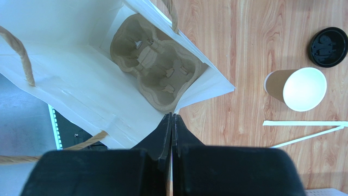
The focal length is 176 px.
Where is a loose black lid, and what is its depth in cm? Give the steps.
Pixel: (329, 45)
Edges: (327, 27), (327, 67)
Size in the image = 67 − 27 = 40 px
True size ≈ 9.0 cm
Distance from the camera = focal length × true size / size in the image = 176 × 9.0 / 40 = 39.6 cm
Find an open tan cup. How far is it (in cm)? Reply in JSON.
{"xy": [302, 87], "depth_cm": 34.3}
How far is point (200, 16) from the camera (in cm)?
38.8
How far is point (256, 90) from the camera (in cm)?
43.4
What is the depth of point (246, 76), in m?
0.424
